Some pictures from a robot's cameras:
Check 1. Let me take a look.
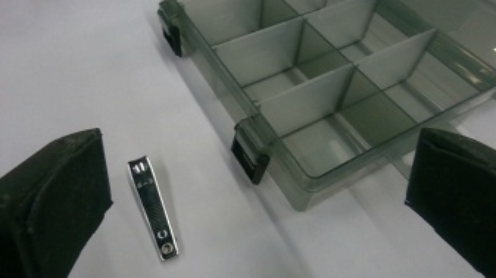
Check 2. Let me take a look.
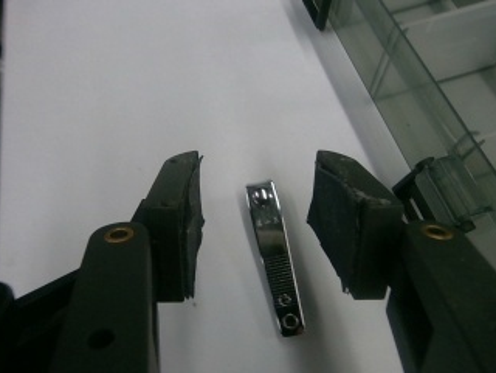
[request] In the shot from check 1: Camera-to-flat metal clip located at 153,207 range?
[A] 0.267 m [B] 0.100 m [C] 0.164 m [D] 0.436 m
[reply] [C] 0.164 m
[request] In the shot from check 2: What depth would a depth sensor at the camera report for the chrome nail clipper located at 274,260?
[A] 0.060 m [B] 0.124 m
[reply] [B] 0.124 m
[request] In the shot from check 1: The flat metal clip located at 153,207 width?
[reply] 0.012 m
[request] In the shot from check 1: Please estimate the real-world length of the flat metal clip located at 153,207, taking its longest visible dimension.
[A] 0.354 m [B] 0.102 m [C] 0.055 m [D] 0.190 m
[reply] [C] 0.055 m
